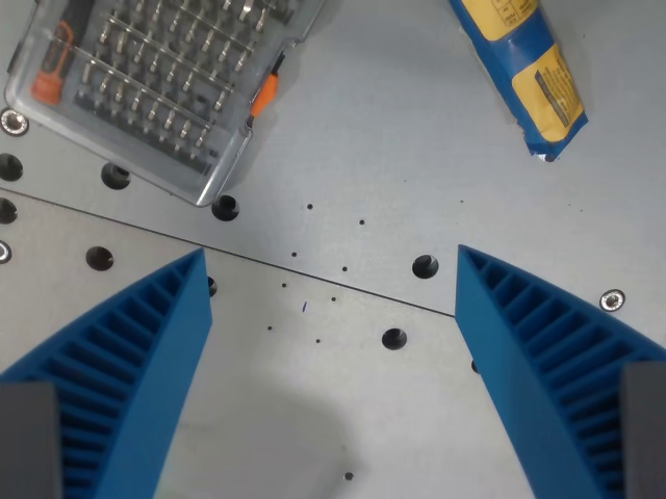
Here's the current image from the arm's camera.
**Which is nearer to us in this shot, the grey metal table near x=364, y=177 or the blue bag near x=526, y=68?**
blue bag

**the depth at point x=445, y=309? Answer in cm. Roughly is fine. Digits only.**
44

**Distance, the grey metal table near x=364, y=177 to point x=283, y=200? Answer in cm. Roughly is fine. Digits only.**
5

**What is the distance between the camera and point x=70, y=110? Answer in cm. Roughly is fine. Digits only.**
37

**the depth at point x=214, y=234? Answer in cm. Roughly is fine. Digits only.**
42

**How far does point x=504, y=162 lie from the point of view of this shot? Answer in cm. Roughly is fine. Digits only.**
40

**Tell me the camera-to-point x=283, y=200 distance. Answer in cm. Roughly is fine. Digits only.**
41

